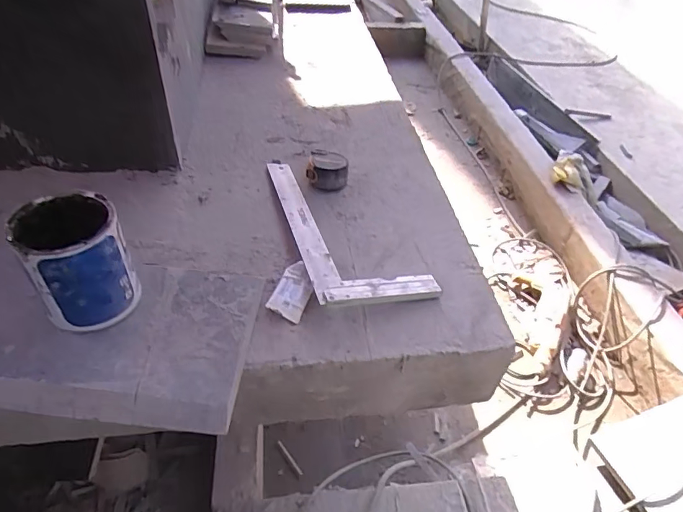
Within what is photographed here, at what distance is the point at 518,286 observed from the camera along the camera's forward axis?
5.330ft

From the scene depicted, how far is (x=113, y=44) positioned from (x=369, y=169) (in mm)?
434

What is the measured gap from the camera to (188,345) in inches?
20.46

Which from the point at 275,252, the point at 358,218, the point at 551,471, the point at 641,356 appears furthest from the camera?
the point at 641,356

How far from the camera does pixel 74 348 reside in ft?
1.676

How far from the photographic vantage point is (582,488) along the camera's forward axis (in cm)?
112.7

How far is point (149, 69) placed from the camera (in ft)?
2.170

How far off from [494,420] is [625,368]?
452mm

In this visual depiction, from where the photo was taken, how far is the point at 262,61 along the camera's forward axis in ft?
3.760

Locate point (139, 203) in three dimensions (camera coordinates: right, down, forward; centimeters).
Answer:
(-31.4, -8.3, 73.5)

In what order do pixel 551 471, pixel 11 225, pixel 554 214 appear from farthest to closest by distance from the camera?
pixel 554 214 → pixel 551 471 → pixel 11 225

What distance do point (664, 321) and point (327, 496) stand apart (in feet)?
3.408

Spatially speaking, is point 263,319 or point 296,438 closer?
point 263,319

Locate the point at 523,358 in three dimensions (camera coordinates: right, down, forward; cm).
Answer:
(54.1, 30.6, 140.7)

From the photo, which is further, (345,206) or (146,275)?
(345,206)

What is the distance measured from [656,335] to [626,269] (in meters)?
0.230

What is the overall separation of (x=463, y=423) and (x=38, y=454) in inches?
39.48

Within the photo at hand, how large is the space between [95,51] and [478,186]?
1.708m

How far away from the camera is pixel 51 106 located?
28.02 inches

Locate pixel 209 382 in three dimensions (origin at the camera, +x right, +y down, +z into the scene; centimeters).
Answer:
(-13.7, 13.2, 49.3)

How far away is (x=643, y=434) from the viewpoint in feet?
3.399

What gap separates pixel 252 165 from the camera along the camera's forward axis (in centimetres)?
85.2

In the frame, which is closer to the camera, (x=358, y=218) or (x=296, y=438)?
(x=358, y=218)
